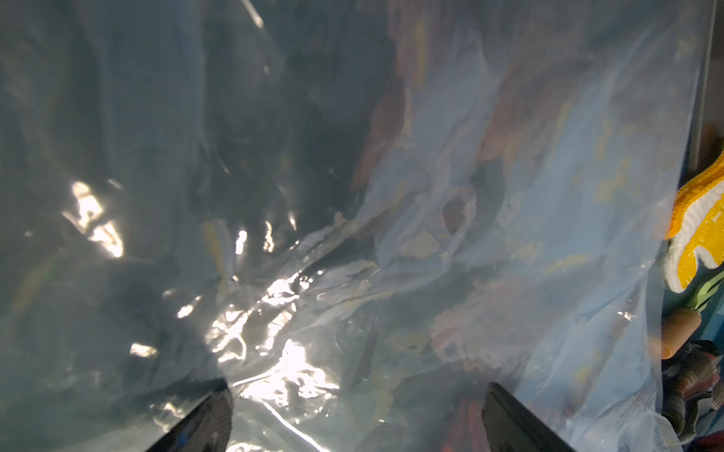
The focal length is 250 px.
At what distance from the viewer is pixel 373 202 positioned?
0.273 ft

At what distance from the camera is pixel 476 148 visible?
0.089 metres

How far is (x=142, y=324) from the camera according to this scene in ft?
0.231

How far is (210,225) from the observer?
0.067 meters

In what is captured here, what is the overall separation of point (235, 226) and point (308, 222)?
0.020 m

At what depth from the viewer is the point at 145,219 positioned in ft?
0.201

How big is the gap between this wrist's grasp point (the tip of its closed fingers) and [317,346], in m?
0.019

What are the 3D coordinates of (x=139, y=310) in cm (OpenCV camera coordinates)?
(-6.0, 1.9, 6.9)

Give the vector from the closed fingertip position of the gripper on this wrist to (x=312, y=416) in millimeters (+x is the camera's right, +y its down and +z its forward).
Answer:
(-20, 24, 15)

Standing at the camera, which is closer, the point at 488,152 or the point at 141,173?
the point at 141,173

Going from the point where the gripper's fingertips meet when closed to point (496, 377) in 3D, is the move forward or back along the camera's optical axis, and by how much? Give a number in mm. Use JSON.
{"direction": "forward", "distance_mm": 65}

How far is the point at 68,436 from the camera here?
2.92 inches

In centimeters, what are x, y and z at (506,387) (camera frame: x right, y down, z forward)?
(9.9, 9.7, 17.0)

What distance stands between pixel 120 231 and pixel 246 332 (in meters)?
0.043

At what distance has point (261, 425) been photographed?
0.333 feet

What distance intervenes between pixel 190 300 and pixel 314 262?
37 mm

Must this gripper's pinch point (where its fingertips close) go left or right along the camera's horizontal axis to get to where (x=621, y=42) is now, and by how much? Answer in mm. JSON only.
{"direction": "right", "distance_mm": 97}

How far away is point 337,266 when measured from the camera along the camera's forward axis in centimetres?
8.7

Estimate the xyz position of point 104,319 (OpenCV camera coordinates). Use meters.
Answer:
(-0.067, 0.021, 0.066)

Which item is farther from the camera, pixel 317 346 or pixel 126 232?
pixel 317 346

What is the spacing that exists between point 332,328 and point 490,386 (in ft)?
0.193

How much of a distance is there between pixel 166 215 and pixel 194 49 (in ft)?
0.117

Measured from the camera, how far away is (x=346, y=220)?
0.082 m

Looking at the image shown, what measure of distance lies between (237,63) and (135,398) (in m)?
0.095

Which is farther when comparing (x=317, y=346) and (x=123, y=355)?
(x=317, y=346)
